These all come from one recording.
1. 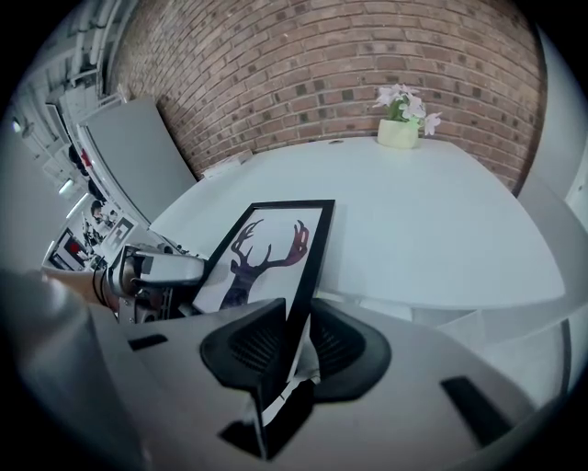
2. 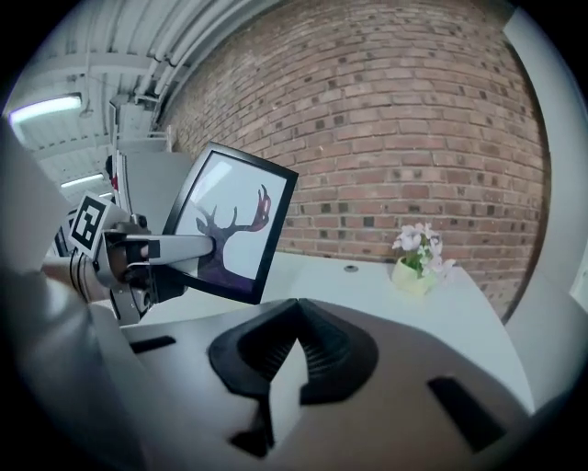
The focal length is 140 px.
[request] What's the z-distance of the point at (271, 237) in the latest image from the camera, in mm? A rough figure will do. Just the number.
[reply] 179
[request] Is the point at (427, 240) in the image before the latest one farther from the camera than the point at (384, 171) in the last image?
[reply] No
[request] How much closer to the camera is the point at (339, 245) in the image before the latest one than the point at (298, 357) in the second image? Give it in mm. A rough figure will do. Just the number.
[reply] 64
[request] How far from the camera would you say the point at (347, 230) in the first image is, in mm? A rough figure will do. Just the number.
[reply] 172
